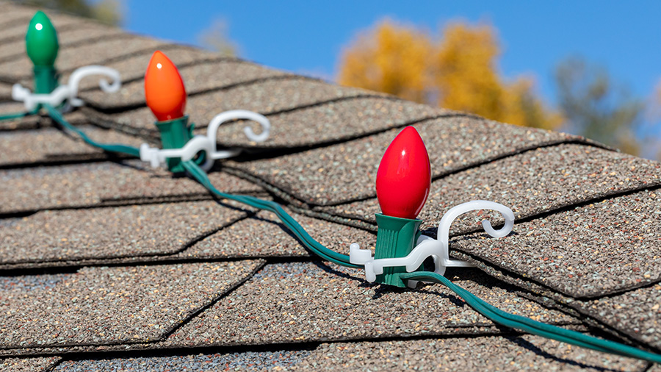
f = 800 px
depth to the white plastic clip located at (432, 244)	43 cm
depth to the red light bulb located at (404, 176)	42 cm
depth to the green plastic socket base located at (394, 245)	43 cm
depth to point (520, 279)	41 cm
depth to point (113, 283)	48 cm
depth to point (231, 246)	49 cm
